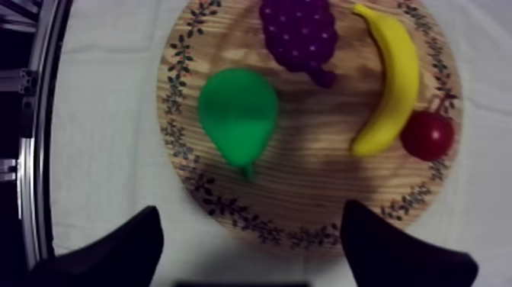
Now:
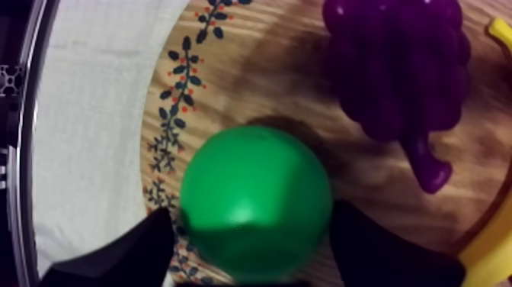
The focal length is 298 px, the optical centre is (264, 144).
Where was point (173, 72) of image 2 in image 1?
[174, 55]
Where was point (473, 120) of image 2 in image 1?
[352, 59]
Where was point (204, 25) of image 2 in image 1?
[191, 27]
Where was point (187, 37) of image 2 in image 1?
[181, 35]
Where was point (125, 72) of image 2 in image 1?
[136, 61]
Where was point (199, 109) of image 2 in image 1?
[193, 74]
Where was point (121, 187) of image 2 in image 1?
[138, 137]
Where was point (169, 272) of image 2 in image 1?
[181, 185]
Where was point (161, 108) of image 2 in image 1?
[169, 77]
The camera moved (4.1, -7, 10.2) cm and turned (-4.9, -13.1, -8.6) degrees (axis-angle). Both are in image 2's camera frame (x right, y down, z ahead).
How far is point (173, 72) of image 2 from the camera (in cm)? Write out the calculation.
Match in image 1: (174, 55)
Lens distortion: too large to triangulate
Depth by eye ≈ 15.2 cm
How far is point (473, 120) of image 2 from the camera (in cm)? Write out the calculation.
Match in image 1: (352, 59)
Lens distortion: too large to triangulate
Depth by eye ≈ 12.5 cm
